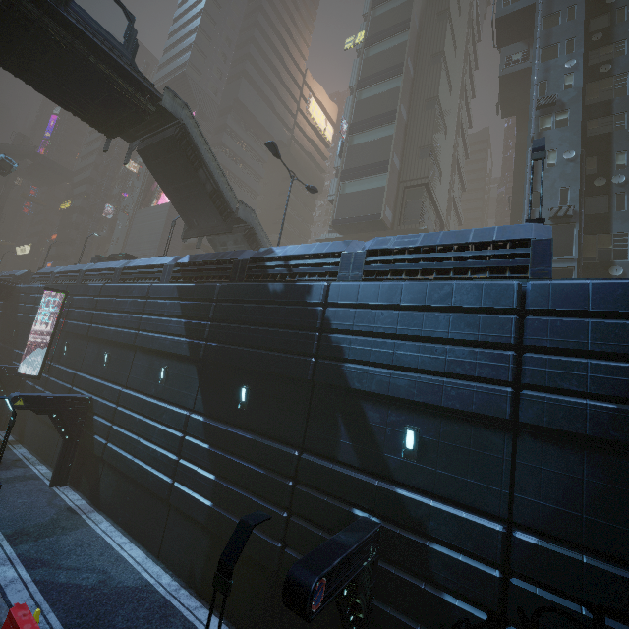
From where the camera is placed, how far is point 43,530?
13555mm

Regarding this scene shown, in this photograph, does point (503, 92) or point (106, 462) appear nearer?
point (106, 462)

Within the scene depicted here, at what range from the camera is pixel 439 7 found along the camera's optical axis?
3688cm

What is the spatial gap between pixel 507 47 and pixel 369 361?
1660 inches

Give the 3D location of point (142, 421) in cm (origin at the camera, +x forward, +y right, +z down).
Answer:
(1543, -846, 523)

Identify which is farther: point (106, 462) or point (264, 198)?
point (264, 198)

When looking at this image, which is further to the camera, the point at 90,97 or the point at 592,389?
the point at 90,97

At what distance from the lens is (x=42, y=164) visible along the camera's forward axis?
59.4 metres

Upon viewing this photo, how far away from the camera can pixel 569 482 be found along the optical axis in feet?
23.0

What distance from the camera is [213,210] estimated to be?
2111 centimetres

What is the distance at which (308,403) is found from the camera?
1099 cm

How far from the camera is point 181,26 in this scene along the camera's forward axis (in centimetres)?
4788

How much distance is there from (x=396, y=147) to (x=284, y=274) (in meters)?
26.3

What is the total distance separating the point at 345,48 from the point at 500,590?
5682 centimetres

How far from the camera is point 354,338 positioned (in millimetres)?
10422

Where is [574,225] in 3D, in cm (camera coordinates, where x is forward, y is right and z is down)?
(1997, 1651, -565)

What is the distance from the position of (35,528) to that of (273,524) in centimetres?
1143

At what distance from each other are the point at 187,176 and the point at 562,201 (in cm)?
2445

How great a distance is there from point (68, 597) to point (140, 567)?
242 centimetres

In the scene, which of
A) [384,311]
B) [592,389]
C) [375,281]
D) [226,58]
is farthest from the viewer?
[226,58]

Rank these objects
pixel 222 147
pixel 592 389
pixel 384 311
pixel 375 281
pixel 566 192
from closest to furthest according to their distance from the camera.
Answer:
pixel 592 389
pixel 384 311
pixel 375 281
pixel 566 192
pixel 222 147

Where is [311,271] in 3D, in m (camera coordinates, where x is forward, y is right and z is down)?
(12.66, -0.14, -1.72)

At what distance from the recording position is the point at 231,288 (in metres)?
14.3
